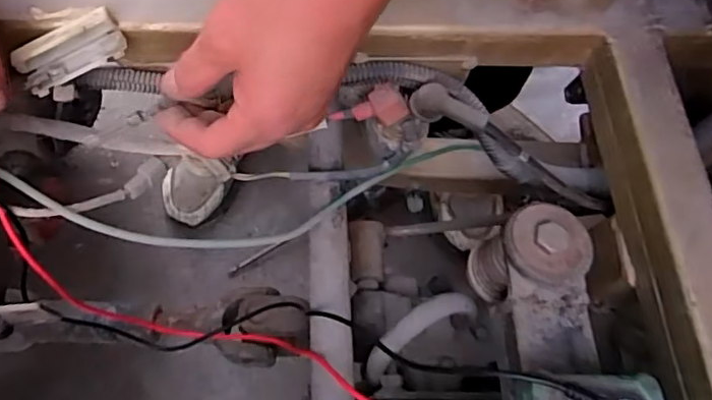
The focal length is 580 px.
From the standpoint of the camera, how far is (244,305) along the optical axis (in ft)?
1.46

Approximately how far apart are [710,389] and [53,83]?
0.34 metres

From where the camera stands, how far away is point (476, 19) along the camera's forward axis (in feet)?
1.08

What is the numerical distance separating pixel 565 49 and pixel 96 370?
61.3 centimetres

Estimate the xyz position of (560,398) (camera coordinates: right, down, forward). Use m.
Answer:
(0.084, 0.083, 0.275)

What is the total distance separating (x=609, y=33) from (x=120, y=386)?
0.62m

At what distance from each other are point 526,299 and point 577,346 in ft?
0.10

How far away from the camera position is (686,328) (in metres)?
0.29

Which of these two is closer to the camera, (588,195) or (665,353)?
(665,353)

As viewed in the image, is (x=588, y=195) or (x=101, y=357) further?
(x=101, y=357)

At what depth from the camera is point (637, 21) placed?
1.127 ft

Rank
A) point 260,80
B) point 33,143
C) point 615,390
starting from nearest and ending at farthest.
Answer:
point 260,80 < point 615,390 < point 33,143

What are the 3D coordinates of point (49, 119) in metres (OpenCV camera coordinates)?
(-0.197, -0.051, 0.344)

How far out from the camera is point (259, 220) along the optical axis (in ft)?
2.49

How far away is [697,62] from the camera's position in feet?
1.23

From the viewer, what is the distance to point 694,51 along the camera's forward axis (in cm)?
36.9

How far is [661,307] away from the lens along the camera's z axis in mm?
303

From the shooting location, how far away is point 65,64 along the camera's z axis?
30.2cm

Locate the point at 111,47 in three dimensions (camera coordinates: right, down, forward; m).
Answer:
(-0.138, -0.085, 0.303)

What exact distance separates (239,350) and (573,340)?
0.775 feet

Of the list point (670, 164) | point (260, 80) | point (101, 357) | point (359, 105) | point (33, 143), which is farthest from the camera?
point (101, 357)

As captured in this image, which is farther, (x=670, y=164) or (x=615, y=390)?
(x=670, y=164)

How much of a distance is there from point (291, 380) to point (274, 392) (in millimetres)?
23
